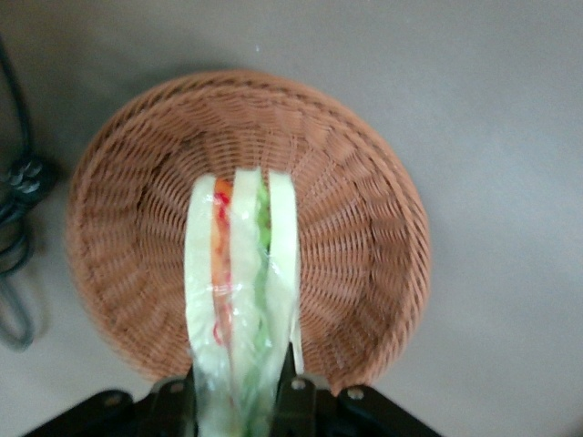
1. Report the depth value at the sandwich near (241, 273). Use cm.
13.2 cm
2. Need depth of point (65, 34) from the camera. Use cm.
29.1 cm
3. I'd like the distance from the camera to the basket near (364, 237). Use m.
0.305 m
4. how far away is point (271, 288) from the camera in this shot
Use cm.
13.4 cm
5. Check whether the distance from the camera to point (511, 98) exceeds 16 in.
no
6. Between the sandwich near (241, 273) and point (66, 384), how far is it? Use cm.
41.3 cm
